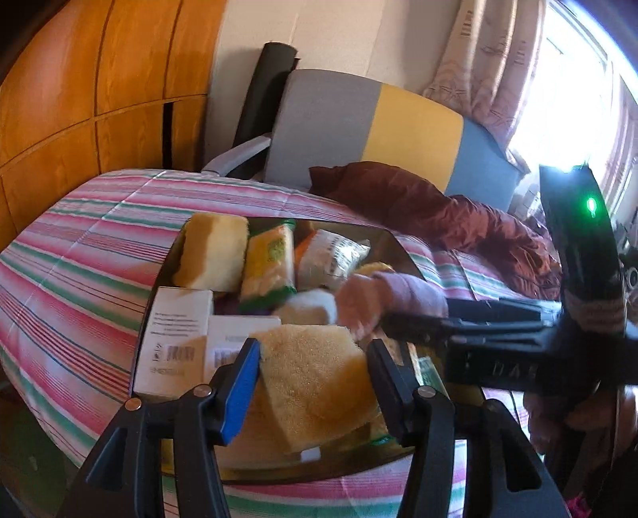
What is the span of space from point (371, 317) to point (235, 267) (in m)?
0.130

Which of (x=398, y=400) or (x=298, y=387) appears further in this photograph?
(x=298, y=387)

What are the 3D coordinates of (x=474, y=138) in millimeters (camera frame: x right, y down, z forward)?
(585, -482, 670)

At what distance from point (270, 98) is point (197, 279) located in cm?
92.8

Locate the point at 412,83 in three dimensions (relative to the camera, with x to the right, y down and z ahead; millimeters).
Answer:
(461, -887, 854)

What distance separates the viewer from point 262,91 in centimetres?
77.3

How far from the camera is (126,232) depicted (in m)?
0.304

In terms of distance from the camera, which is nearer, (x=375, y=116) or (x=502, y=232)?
(x=502, y=232)

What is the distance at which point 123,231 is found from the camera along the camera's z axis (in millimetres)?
306

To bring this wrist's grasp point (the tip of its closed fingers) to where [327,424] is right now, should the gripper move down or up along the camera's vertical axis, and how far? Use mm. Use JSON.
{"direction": "down", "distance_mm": 34}

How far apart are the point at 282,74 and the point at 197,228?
3.054 feet

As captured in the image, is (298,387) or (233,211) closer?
(298,387)

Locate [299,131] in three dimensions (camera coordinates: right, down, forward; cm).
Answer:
(-5.7, -49.6, 78.0)

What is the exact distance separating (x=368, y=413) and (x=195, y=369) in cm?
10.8

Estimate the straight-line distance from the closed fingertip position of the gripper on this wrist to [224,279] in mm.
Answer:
115

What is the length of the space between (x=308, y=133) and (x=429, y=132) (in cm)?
43.1

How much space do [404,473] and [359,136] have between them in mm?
880

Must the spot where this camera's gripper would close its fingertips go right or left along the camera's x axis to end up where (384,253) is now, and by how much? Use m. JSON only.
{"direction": "right", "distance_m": 0.089}

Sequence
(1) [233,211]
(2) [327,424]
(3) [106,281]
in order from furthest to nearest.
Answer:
(1) [233,211] → (3) [106,281] → (2) [327,424]

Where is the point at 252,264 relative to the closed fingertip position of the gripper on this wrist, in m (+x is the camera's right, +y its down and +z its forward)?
(-0.058, -0.040, 0.094)

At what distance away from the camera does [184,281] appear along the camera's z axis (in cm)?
18.7

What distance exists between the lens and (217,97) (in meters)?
0.838

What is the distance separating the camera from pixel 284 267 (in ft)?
0.691

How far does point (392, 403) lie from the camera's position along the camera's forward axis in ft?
0.231

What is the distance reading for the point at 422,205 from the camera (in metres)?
0.411

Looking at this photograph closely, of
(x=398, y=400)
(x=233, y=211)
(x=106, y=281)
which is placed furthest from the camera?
(x=233, y=211)

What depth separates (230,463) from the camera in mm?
102
